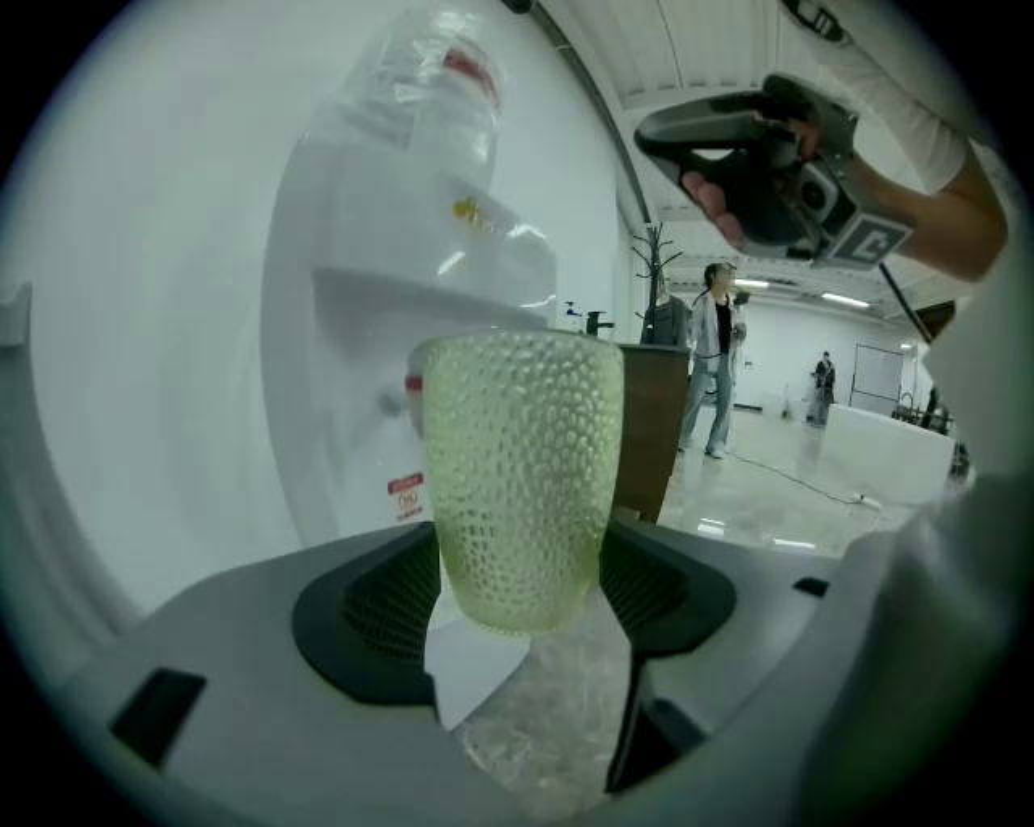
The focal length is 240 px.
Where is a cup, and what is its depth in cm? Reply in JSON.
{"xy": [521, 477], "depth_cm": 6.2}
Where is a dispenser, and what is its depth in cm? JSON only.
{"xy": [374, 373], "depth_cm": 16.1}
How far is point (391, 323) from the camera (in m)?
0.157
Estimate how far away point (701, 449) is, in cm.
200.4
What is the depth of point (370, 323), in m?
0.145
